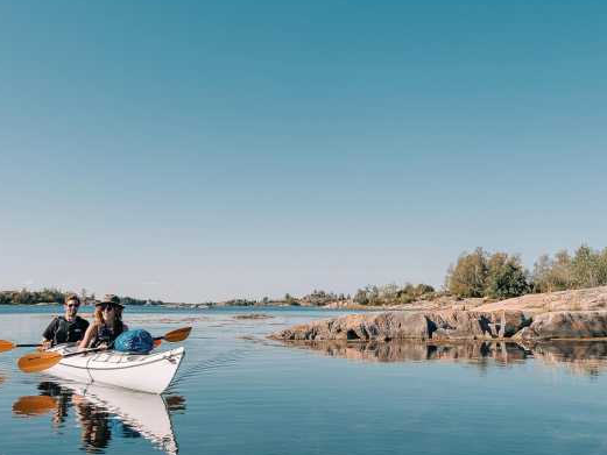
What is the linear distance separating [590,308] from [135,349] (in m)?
51.7

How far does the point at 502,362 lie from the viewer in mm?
32687

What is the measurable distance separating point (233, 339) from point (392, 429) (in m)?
37.2

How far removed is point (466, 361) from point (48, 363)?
23873 mm

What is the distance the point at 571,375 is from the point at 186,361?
72.4 feet

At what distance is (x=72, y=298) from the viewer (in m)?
26.8

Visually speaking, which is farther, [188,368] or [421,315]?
[421,315]

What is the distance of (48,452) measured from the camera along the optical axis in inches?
501

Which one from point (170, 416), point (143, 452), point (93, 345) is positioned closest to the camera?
point (143, 452)

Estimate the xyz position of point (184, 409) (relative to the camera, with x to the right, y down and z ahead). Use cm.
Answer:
(-421, 646, 1844)

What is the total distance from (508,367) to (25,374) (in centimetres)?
2656

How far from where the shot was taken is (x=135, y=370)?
20670mm

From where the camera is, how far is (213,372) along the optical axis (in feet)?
92.1

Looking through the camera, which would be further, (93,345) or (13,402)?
(93,345)

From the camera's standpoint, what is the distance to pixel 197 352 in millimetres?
39822

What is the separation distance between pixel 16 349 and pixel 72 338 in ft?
55.6

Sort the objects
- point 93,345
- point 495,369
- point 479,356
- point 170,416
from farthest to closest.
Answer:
1. point 479,356
2. point 495,369
3. point 93,345
4. point 170,416

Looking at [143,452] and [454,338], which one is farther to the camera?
[454,338]

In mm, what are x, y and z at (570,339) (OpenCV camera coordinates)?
(24097, 10250, 49385)

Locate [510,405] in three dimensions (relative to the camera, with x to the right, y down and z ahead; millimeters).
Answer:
(7565, 6560, 19682)

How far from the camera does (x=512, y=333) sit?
5103 centimetres

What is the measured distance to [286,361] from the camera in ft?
110

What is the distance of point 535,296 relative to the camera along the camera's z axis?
75.1 metres
